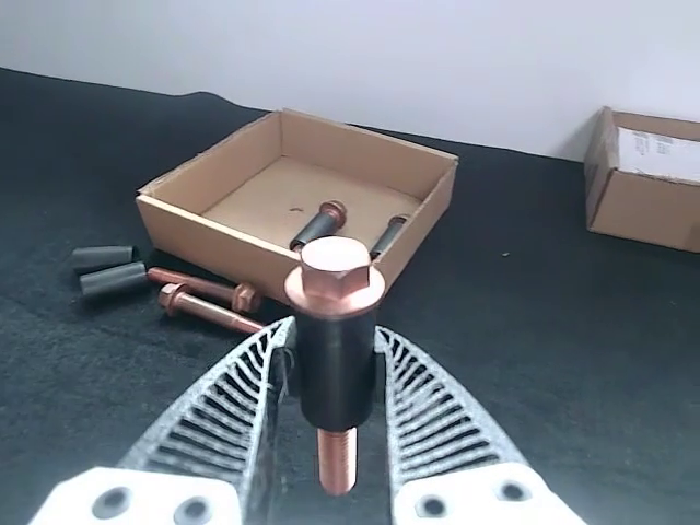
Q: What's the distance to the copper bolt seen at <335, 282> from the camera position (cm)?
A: Looks like 10.4 cm.
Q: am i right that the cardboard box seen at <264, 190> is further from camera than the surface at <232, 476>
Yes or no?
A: Yes
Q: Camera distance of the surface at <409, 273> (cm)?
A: That's 32.9 cm.
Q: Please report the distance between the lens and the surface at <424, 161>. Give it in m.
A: Somewhere near 0.368 m.
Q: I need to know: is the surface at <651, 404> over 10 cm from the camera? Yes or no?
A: Yes
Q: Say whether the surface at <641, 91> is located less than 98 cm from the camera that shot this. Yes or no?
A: Yes
